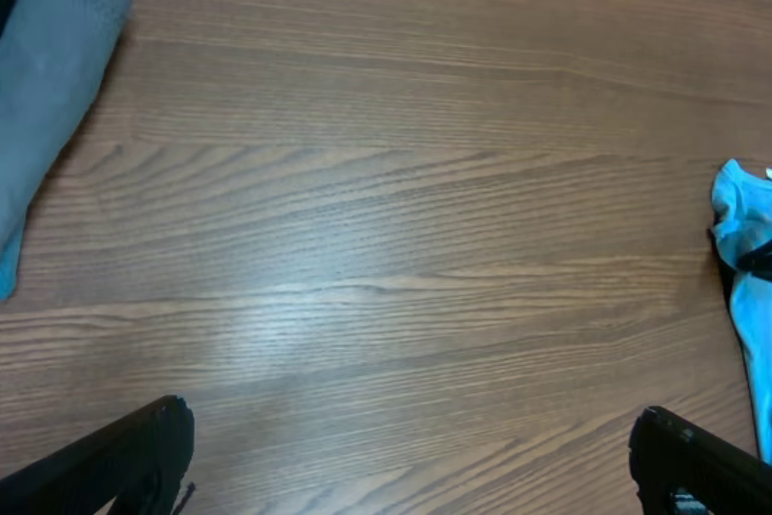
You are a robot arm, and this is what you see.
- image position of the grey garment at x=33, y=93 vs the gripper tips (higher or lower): higher
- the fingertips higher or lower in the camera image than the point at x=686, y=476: higher
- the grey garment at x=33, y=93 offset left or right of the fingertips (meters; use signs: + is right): -0.23
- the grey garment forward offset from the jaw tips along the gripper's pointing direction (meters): 0.23
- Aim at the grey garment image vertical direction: up
